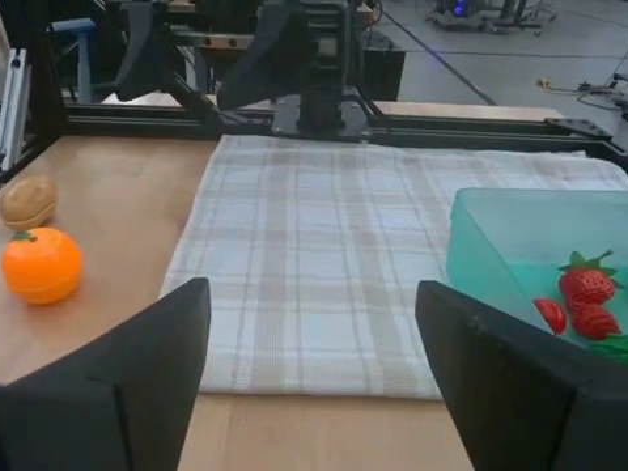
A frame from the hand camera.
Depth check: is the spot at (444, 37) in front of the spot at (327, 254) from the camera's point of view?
No
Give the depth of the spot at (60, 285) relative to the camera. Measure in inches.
Approx. 11.4 inches
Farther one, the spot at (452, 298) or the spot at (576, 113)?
The spot at (576, 113)
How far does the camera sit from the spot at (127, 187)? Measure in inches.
Approx. 17.4 inches
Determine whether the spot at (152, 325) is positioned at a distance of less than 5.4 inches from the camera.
Yes
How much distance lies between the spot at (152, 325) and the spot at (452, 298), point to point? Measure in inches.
Approx. 2.5 inches
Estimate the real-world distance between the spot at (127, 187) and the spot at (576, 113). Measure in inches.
Approx. 144.9 inches
